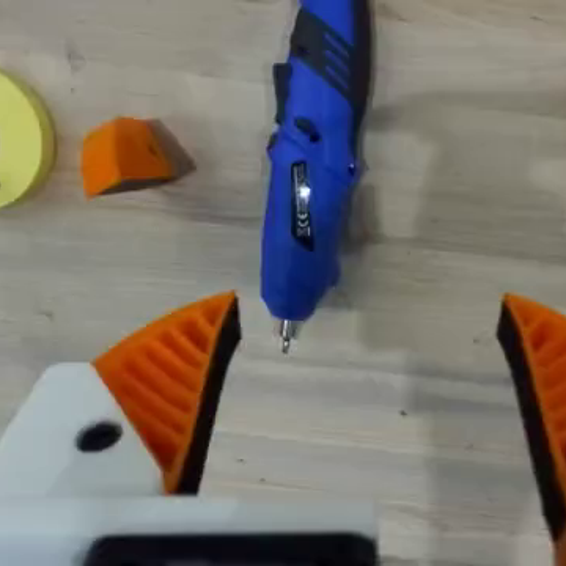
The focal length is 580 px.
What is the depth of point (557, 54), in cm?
35.2
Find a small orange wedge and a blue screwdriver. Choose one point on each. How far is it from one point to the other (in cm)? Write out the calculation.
Small orange wedge: at (128, 158), depth ≈ 30.0 cm
Blue screwdriver: at (313, 173), depth ≈ 32.7 cm
Difference in the image plane ≈ 9.5 cm
Depth difference = 32.7 − 30.0 = 2.7 cm
Distance = √(difference in the image plane² + depth difference²) = √(9.5² + 2.7²) = 9.9 cm
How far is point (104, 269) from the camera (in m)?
0.38
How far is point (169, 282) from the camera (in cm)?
38.3
